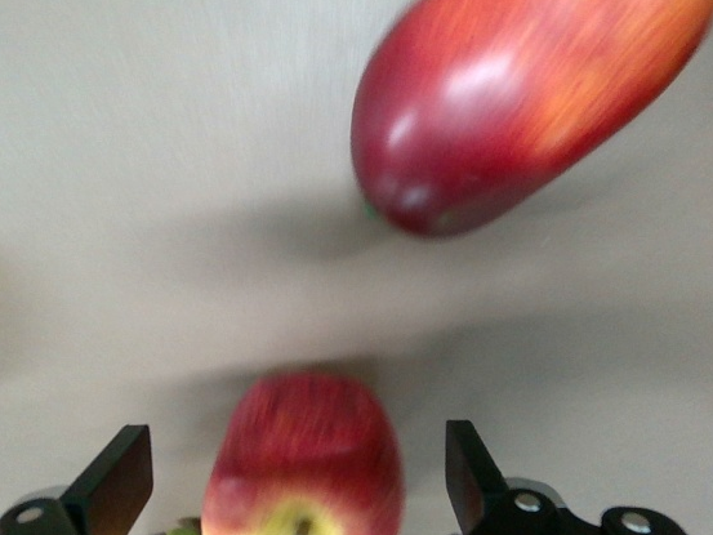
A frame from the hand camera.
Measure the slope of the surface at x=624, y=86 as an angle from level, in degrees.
29
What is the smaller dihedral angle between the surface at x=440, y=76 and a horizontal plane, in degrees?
16
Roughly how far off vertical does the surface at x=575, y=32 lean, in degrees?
83
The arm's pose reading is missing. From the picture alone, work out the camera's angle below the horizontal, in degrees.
73
